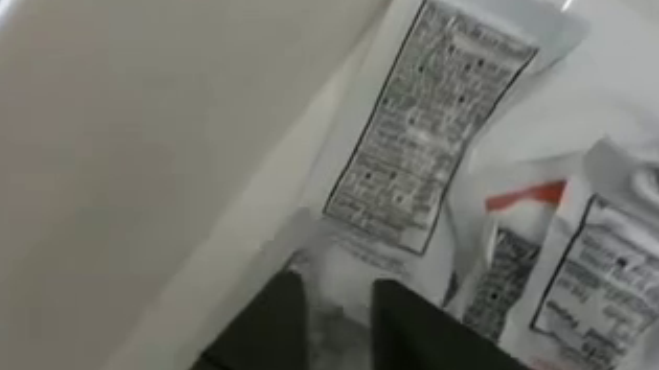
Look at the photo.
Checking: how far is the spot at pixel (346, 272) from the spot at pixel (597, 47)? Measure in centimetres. 5.9 cm
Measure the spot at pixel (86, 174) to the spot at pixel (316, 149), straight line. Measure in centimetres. 5.6 cm
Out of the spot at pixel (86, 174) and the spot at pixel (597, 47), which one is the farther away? the spot at pixel (597, 47)
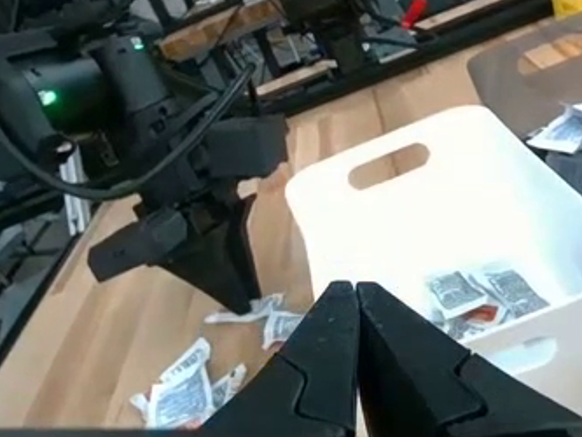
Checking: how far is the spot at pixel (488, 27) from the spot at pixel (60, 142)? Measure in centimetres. 53.8 cm
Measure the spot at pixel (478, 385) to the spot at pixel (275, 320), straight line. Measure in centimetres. 32.5 cm
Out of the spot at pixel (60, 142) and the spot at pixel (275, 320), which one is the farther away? the spot at pixel (275, 320)
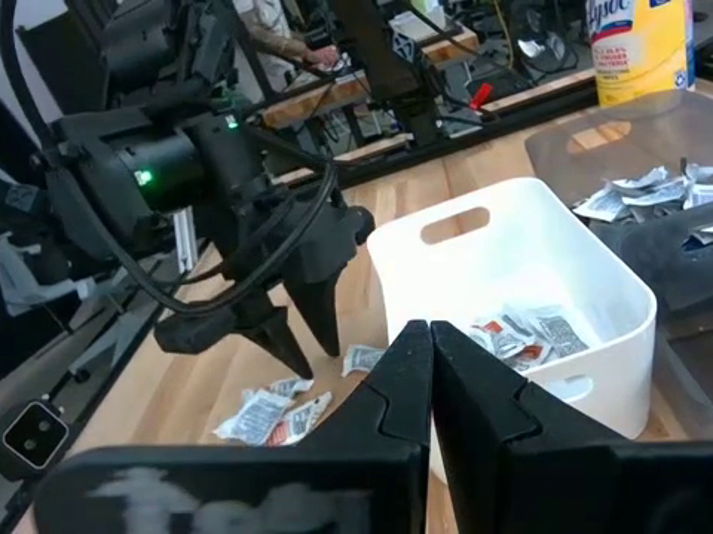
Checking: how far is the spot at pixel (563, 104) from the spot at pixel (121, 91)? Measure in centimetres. 56.6 cm
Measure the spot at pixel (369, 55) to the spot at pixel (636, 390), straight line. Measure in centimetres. 52.5 cm
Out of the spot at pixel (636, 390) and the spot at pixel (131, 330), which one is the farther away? the spot at pixel (131, 330)
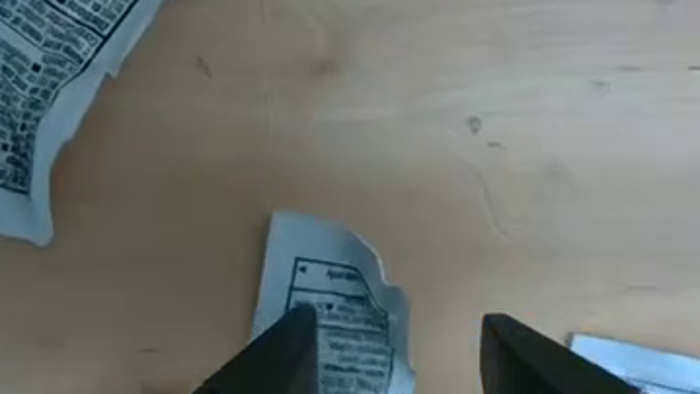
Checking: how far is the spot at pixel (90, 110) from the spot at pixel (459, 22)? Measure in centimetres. 6.4 cm
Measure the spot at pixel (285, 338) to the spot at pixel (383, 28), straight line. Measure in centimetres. 5.5 cm
